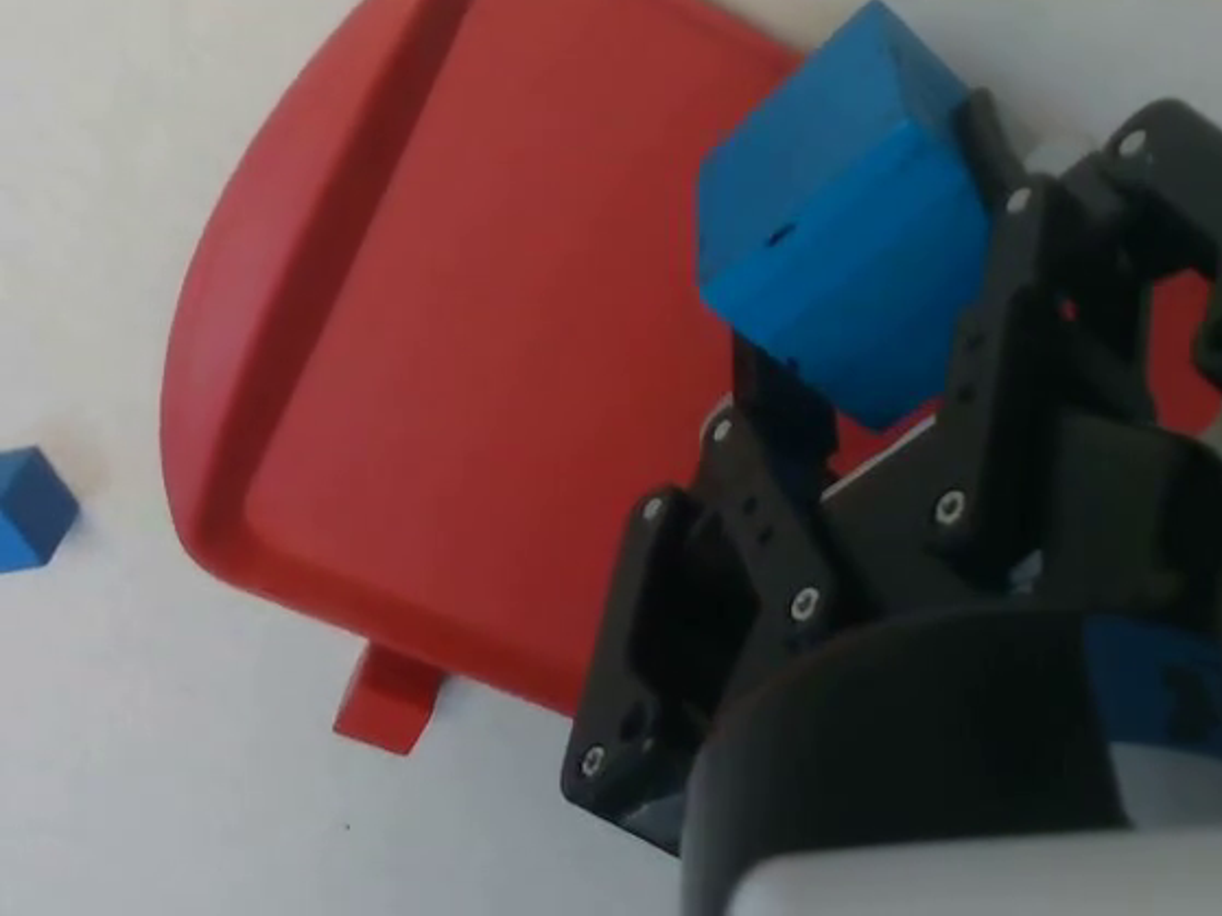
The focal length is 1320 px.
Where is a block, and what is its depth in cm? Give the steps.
Position in the image: (36, 501)
Edge pixels: (39, 451), (39, 565)
Size in pixels = 565 - 451 = 114 px
Real size: about 3.7 cm
Depth = focal length * real size / size in pixels = 1320 * 3.7 / 114 = 42.8 cm
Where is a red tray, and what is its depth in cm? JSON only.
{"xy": [444, 342], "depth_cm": 40.2}
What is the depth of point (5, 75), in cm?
35.5
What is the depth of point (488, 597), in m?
0.468
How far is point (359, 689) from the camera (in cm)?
45.9
